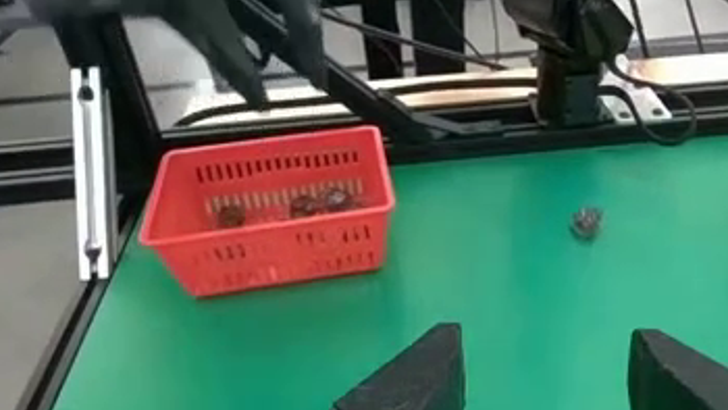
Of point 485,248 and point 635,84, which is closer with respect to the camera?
point 485,248

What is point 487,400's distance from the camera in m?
0.360

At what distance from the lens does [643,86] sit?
1.988 feet

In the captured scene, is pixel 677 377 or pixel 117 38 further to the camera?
pixel 117 38

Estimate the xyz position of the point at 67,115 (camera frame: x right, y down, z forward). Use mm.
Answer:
(-1054, -319, 2696)

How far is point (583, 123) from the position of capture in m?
0.569

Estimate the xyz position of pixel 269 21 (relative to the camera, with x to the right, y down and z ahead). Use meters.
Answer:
(-0.064, -0.130, 0.509)

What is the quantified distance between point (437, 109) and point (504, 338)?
0.927 feet

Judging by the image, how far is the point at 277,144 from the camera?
1.680 feet

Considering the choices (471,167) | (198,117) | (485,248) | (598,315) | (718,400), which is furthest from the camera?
(198,117)

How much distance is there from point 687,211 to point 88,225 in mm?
432

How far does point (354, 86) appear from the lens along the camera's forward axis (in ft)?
1.770

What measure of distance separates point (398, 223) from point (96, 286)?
20.9cm

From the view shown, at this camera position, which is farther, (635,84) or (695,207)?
(635,84)

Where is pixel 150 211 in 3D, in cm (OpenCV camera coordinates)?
(-13.0, 0.5, 45.4)

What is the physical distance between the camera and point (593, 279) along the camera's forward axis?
1.400 feet

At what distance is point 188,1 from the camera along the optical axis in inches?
14.66

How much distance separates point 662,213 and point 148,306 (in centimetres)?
36.5

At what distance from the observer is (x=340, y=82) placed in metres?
0.539

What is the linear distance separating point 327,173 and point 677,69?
385mm

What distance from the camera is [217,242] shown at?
434 millimetres

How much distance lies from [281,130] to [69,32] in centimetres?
17.2

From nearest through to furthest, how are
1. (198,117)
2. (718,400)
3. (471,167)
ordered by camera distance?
(718,400) → (471,167) → (198,117)
